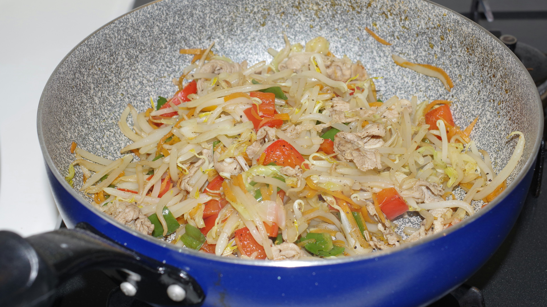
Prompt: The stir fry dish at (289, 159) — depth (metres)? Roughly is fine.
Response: 0.27 metres

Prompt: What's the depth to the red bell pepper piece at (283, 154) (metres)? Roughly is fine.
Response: 0.27 metres

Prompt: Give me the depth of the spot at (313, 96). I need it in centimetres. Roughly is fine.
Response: 30 centimetres

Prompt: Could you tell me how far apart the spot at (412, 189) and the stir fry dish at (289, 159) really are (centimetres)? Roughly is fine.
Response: 7 centimetres

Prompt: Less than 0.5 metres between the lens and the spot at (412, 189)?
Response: yes

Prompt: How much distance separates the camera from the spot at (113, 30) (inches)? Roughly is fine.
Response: 12 inches

